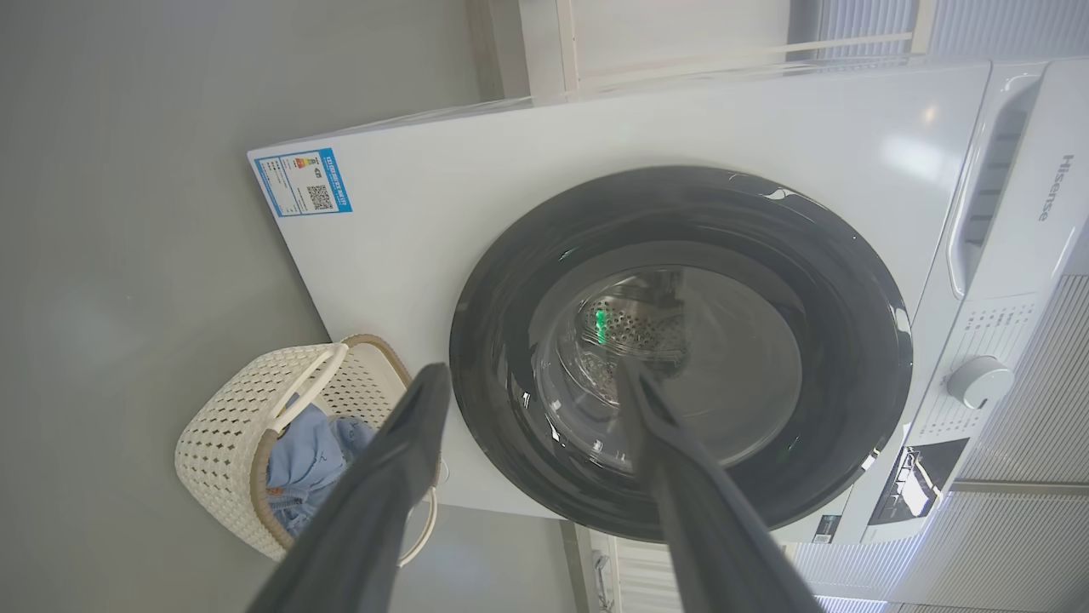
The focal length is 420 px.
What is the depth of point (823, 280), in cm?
35.4
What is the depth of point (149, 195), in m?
0.366
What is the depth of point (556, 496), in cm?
53.2
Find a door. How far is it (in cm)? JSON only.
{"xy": [723, 384], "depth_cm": 48.3}
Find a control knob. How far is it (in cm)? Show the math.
Position in the image: (978, 380)
Edge pixels: (957, 400), (1003, 363)
Size in pixels = sqrt((1003 - 957)^2 + (400 - 363)^2) = 59 px
Actual size ≈ 5.2 cm
Depth = focal length * actual size / size in pixels = 420 * 5.2 / 59 = 37.0 cm
